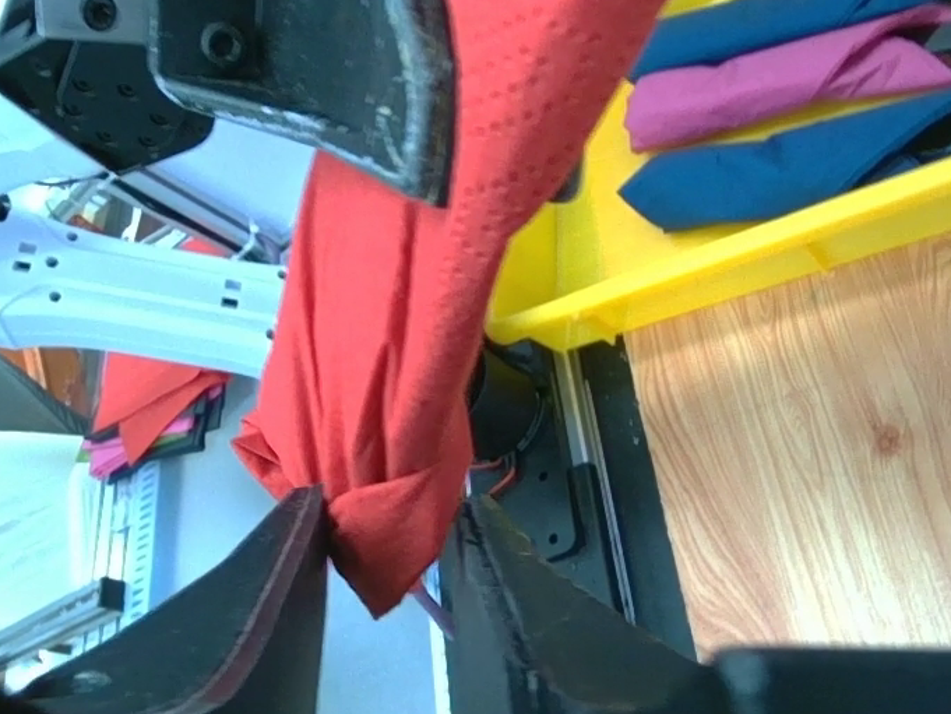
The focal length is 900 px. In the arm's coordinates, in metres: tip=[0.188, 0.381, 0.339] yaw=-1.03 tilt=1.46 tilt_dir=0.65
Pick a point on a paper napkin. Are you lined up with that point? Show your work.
Paper napkin: pixel (400, 493)
Where the gripper would land if lowered straight down: (385, 509)
Error right in the picture ≈ 0.017 m
Error up in the picture ≈ -0.008 m
Picture right, in the arm's axes = (cos(yaw), sin(yaw)) = (cos(-1.03), sin(-1.03)) = (0.515, -0.857)
Picture up, in the arm's axes = (-sin(yaw), cos(yaw)) = (0.857, 0.515)
Move = error right × picture right + error up × picture up = 0.017 × (0.515, -0.857) + (-0.008) × (0.857, 0.515) = (0.002, -0.019) m
New position = tip + move = (0.188, 0.381) + (0.002, -0.019) = (0.190, 0.362) m
Length of the move = √(0.002² + (-0.019)²) = 0.019 m
Lined up (within 0.02 m)? 0.019 < 0.02, so yes
